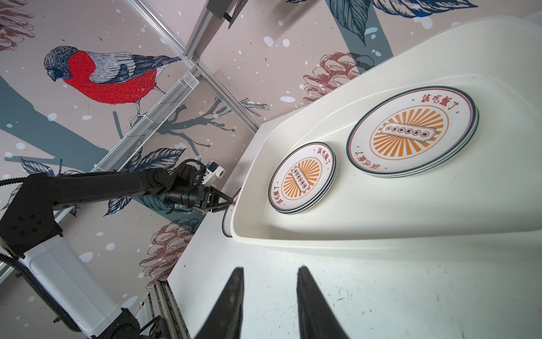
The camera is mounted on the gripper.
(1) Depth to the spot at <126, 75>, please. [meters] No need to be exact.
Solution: About 0.68 m from the camera.
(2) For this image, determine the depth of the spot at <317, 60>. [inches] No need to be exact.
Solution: The depth is 23 in.
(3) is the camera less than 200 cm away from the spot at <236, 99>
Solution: yep
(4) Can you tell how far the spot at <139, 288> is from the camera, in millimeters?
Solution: Maybe 674 mm.
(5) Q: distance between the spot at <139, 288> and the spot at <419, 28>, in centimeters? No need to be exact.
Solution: Close to 107 cm.
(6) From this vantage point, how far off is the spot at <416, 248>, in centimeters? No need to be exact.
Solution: Somewhere near 16 cm.
